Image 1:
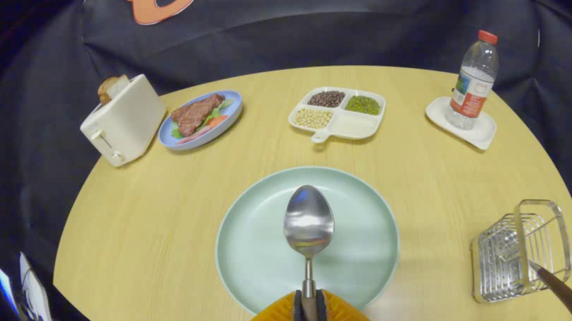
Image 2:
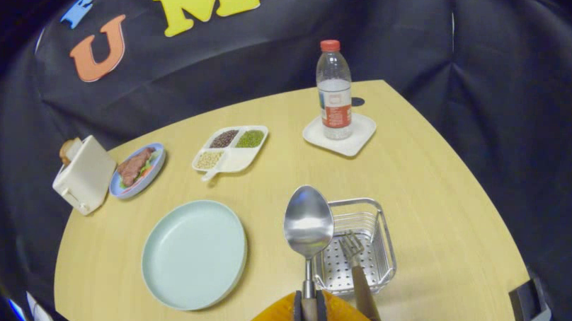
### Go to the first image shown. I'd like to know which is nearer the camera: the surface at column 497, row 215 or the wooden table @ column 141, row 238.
The surface at column 497, row 215.

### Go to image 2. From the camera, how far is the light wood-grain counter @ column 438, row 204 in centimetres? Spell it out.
Twenty-nine centimetres.

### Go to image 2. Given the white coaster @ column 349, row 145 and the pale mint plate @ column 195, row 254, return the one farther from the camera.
The white coaster.

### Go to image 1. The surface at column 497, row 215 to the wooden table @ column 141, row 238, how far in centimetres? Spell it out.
Fifty-five centimetres.

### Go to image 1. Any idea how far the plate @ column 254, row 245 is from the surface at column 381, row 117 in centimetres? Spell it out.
Thirty-one centimetres.

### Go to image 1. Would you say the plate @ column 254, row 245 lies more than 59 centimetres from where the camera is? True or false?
False.

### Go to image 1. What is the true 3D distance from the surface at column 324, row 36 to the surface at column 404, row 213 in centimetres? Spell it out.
Sixty-eight centimetres.

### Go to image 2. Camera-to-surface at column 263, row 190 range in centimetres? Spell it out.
Forty centimetres.

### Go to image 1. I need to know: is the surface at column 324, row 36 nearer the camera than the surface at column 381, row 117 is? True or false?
False.

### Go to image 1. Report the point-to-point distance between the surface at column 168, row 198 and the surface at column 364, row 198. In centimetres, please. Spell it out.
Thirty-two centimetres.

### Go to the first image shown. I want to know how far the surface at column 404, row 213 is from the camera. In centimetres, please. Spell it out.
Twenty-five centimetres.

